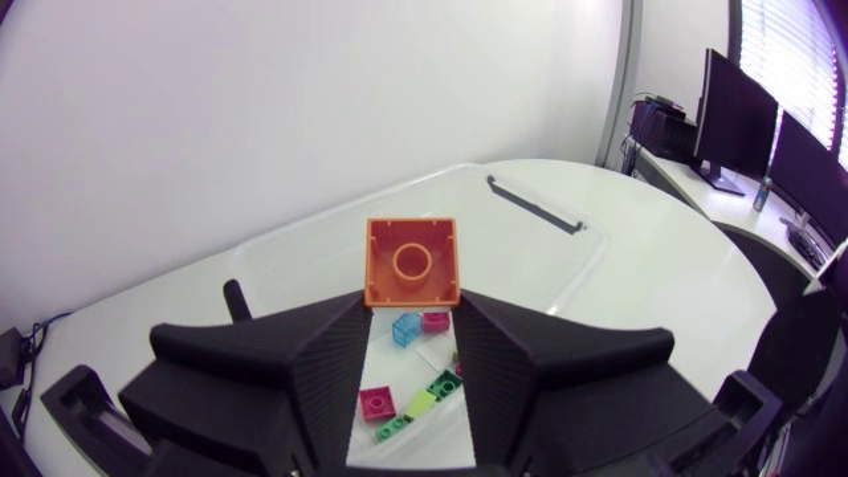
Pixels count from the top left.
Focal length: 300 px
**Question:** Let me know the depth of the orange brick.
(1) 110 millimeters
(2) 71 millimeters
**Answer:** (1) 110 millimeters

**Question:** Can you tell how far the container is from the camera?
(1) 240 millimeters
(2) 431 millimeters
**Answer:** (1) 240 millimeters

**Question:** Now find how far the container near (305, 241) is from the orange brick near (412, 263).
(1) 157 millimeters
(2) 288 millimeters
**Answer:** (1) 157 millimeters

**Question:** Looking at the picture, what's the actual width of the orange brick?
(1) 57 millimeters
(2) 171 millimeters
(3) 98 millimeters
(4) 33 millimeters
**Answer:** (4) 33 millimeters

